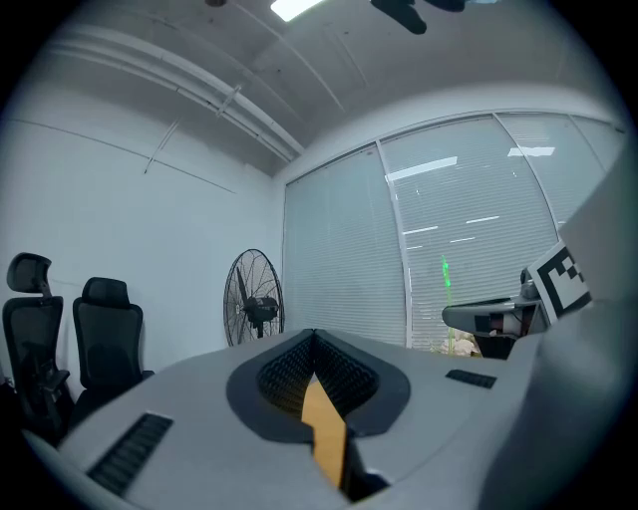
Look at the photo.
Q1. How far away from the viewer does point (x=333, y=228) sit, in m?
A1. It's 1.30 m away.

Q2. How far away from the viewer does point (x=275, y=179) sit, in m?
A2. It's 1.99 m away.

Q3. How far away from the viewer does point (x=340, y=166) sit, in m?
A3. It's 1.38 m away.

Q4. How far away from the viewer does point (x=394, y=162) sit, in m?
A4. It's 1.06 m away.

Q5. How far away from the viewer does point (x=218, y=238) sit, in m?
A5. It's 1.32 m away.

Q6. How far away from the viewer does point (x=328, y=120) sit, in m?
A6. It's 1.62 m away.

